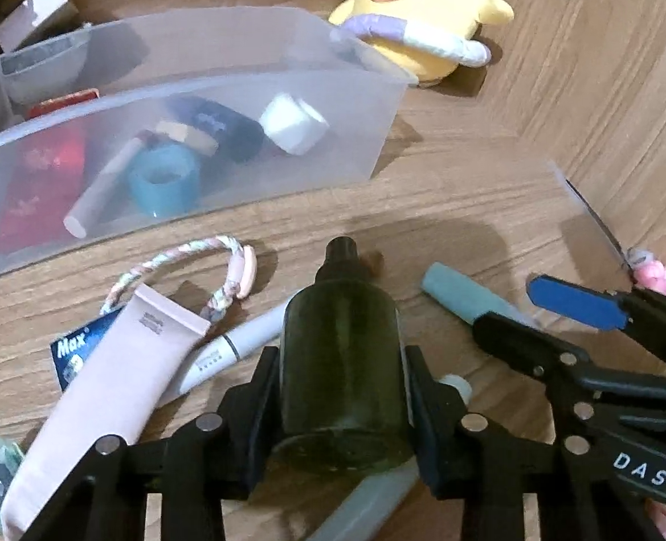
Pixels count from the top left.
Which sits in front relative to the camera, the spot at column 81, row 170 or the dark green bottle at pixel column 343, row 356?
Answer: the dark green bottle at pixel column 343, row 356
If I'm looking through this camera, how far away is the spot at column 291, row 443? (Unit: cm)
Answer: 8.1 centimetres
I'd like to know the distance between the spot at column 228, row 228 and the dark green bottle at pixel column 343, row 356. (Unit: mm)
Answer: 108 millimetres
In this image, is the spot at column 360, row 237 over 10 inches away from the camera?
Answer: no
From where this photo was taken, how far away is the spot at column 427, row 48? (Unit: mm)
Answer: 256 millimetres
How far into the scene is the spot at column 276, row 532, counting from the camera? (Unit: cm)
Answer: 9.3 centimetres
